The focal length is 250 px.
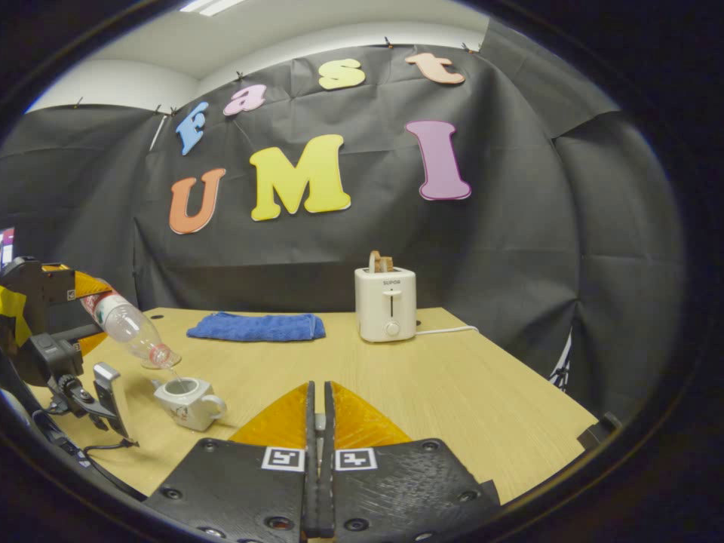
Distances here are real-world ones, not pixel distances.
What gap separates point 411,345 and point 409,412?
233 mm

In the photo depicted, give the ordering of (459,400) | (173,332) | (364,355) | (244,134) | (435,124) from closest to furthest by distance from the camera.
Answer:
1. (459,400)
2. (364,355)
3. (173,332)
4. (435,124)
5. (244,134)

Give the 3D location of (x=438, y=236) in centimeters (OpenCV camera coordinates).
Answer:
(22.7, -11.6, 67.6)

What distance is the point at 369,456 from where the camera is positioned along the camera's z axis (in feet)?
0.200

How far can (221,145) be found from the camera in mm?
792

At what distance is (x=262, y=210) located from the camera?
0.763m

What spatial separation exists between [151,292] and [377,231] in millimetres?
1081

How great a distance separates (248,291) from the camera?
2.511 feet

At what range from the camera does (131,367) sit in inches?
10.29

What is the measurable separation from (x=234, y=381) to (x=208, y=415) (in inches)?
5.31

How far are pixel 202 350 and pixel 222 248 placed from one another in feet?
1.624

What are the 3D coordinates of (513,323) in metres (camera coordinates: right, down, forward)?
(0.487, 0.176, 0.638)

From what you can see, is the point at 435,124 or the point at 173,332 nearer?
the point at 173,332

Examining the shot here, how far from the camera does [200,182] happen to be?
805mm

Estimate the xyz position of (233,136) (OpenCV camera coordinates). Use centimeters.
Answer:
(-52.6, -68.1, 78.1)

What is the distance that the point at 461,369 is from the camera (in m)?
0.352

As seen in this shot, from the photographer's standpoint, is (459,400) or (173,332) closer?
(459,400)

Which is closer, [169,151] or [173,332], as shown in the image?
[173,332]

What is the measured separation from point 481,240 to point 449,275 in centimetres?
15.4

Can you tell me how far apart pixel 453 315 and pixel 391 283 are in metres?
0.344

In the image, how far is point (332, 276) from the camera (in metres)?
0.735

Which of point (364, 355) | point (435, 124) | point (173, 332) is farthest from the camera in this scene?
point (435, 124)

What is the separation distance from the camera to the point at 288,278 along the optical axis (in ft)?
2.459
